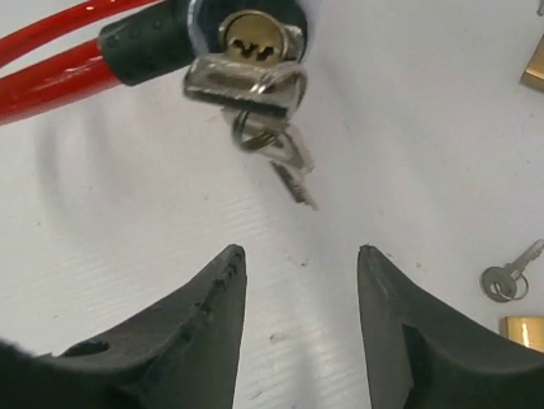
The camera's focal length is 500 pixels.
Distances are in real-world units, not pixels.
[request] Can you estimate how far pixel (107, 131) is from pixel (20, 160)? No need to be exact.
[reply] 2 inches
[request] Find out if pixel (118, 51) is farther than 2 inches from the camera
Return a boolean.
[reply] true
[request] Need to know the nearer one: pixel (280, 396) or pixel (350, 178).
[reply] pixel (280, 396)
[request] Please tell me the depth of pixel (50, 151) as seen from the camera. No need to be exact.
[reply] 13 inches
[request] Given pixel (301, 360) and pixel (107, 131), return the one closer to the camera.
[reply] pixel (301, 360)
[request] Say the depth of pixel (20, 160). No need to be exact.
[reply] 13 inches
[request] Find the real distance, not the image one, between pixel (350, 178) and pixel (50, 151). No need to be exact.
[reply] 8 inches
